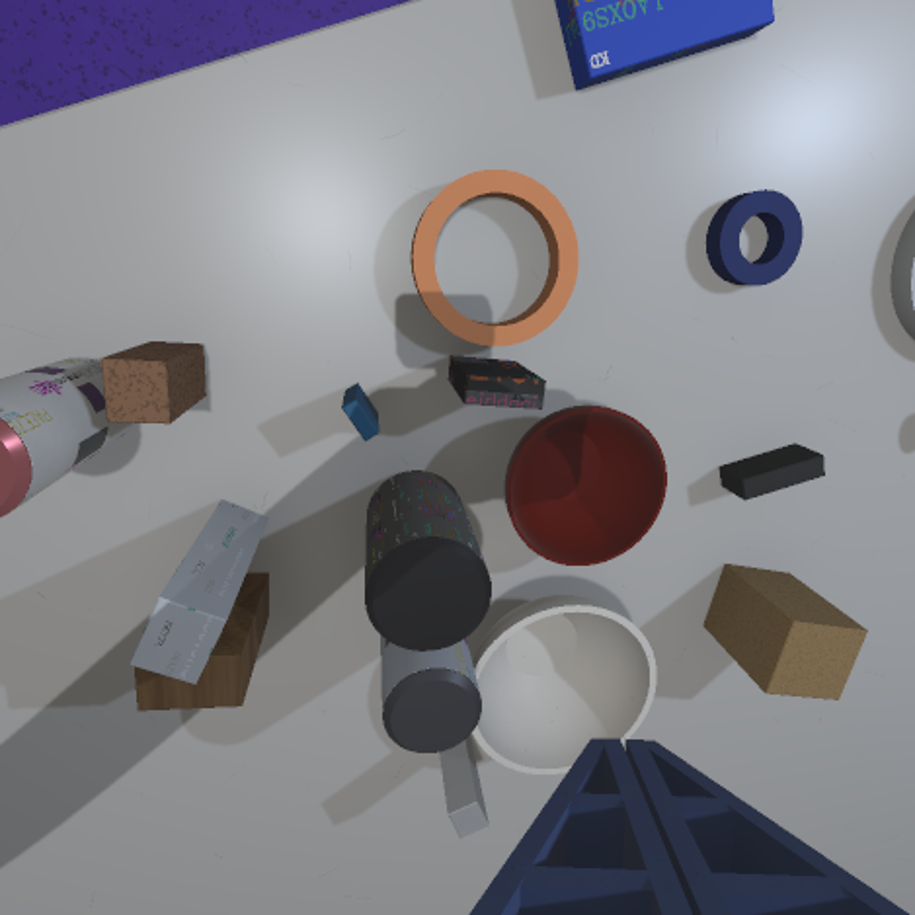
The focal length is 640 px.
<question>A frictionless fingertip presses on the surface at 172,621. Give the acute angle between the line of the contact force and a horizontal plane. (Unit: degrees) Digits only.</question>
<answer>90</answer>
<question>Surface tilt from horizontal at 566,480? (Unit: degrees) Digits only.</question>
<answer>0</answer>
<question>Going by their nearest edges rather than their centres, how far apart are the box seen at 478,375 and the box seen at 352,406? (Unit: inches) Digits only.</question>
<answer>2</answer>
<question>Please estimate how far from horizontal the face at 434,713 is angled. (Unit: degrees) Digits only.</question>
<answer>0</answer>
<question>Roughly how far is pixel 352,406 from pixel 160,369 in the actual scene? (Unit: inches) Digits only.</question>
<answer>4</answer>
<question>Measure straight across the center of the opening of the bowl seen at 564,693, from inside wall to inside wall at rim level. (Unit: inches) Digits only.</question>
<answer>5</answer>
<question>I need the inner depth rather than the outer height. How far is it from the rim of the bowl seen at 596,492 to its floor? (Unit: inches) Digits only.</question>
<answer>2</answer>
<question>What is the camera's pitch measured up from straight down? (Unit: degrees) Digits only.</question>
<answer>18</answer>
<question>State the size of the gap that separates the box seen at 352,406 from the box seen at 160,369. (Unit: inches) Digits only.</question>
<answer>3</answer>
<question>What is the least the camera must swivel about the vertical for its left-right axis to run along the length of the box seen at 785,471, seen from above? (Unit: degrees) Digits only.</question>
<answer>15</answer>
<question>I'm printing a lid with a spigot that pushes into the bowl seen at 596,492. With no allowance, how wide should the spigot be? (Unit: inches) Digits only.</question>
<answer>4</answer>
